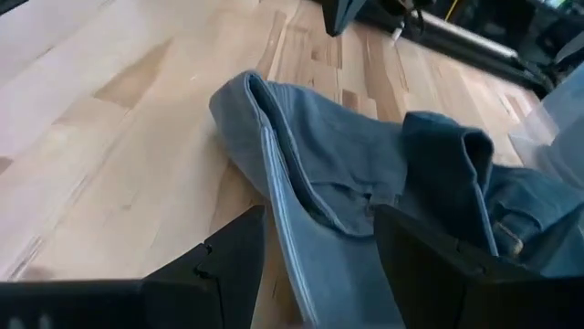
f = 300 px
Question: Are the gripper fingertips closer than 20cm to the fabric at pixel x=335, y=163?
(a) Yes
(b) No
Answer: a

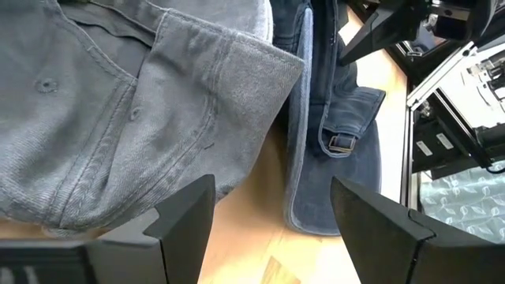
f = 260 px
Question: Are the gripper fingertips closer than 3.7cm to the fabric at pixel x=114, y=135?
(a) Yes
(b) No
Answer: b

